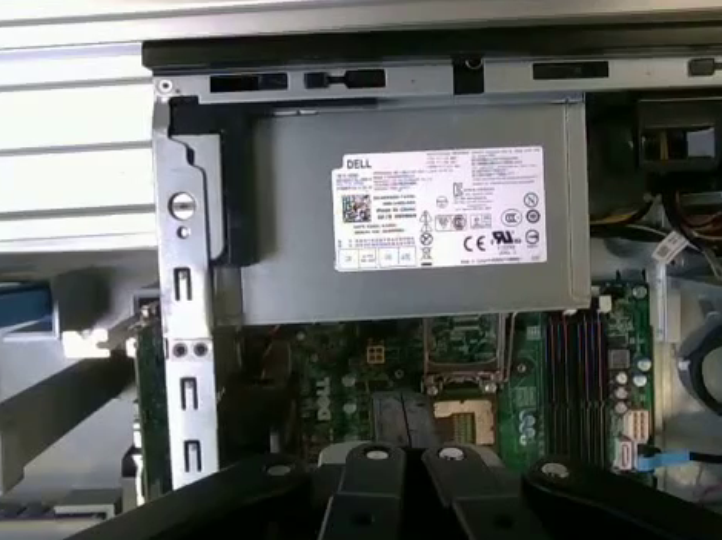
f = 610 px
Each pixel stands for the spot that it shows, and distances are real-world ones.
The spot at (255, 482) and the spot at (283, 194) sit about 5 inches from each other.
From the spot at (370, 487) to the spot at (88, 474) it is 13 inches.
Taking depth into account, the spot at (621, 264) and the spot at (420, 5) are 8 inches apart.
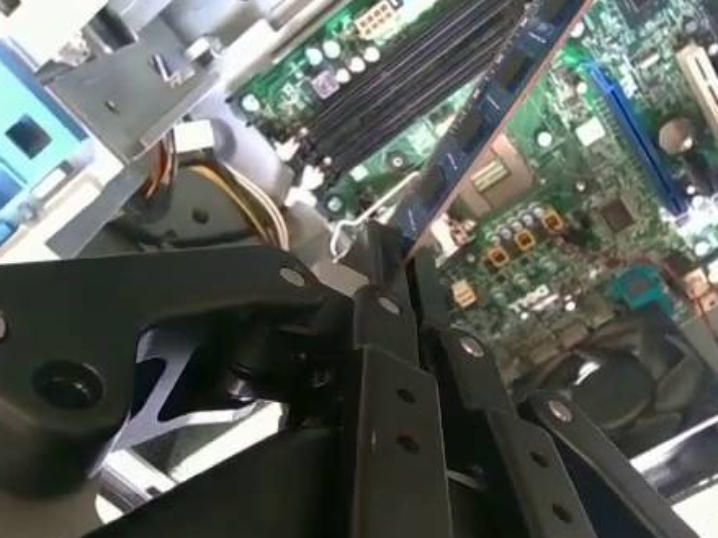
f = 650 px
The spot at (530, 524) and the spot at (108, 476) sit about 9 inches from each other.
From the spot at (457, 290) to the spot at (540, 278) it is 2 inches.
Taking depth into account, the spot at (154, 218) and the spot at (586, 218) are 10 inches apart.
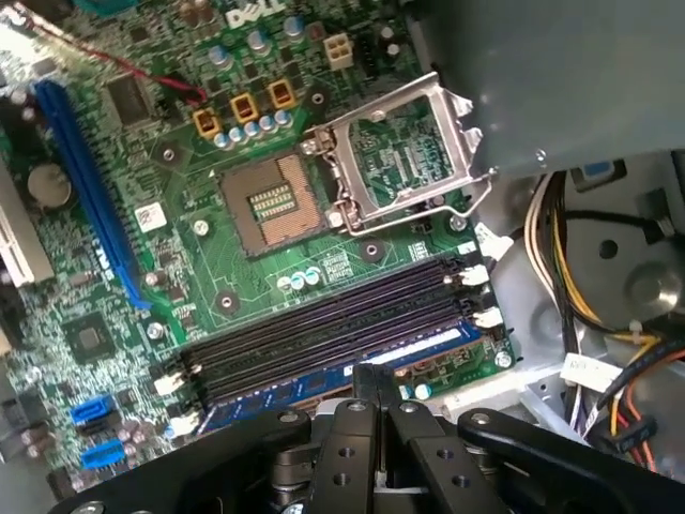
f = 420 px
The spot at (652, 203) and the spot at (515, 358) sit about 4 inches from each other.
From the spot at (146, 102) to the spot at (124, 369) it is 5 inches.
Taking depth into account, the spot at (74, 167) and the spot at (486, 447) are 8 inches apart.
